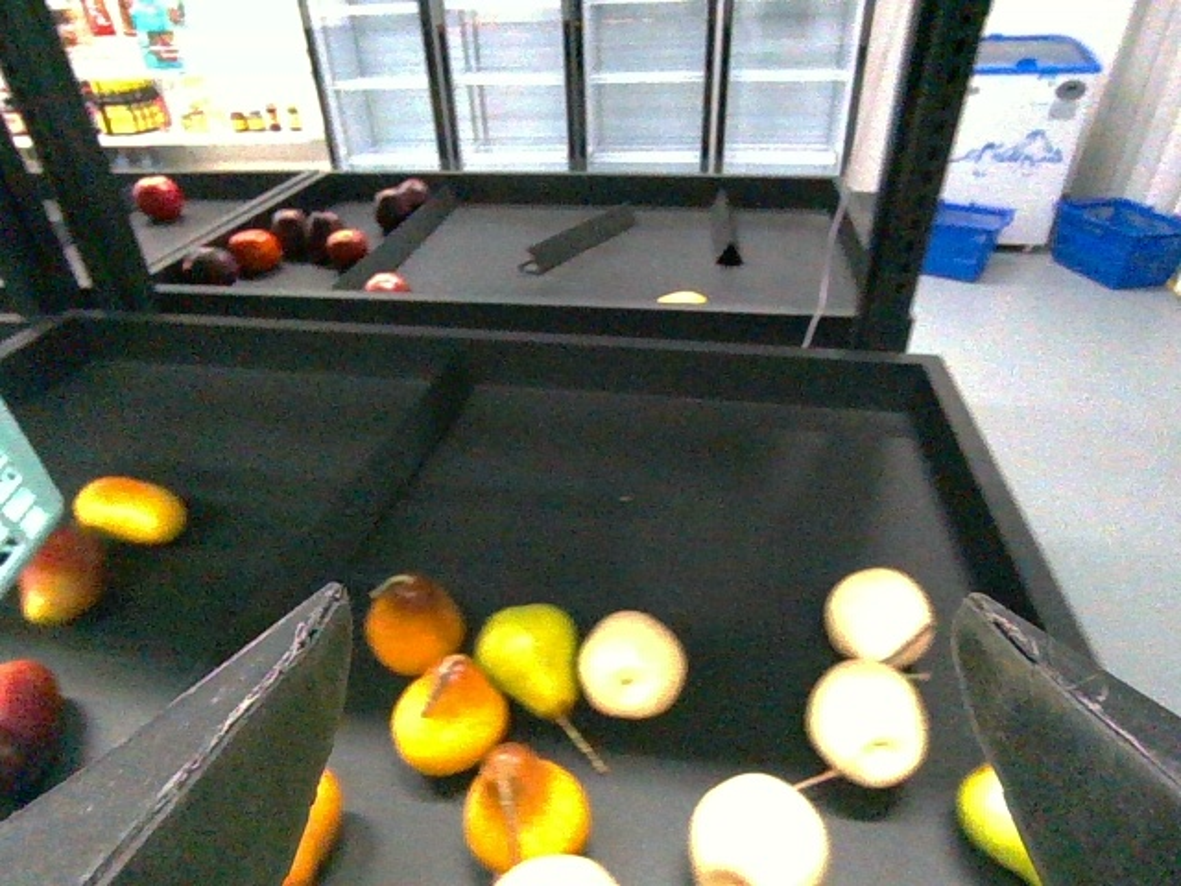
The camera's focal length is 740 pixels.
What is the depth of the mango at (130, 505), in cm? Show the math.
Real span ≈ 6.6 cm
Edges: (123, 542), (136, 479)
Span in pixels = √((136 - 123)² + (542 - 479)²) = 64 px
Distance = focal length · real span / span in pixels = 740 · 6.6 / 64 = 76.3 cm
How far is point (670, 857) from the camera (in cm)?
45.8
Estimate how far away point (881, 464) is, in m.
0.820
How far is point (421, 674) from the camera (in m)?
0.576
